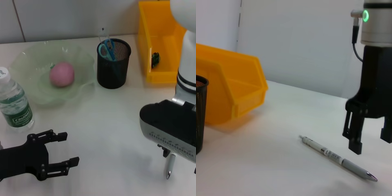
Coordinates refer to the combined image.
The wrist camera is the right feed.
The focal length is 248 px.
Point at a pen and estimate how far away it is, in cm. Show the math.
Pixel: (337, 157)
Edge pixels: (299, 136), (376, 181)
Apparent size = √((376 - 299)² + (181 - 136)²) = 89 px
Real size ≈ 14.7 cm
Depth = focal length · real size / apparent size = 248 · 14.7 / 89 = 41.0 cm
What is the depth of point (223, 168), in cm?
33.9
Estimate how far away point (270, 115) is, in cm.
55.5
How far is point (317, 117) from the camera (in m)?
0.58
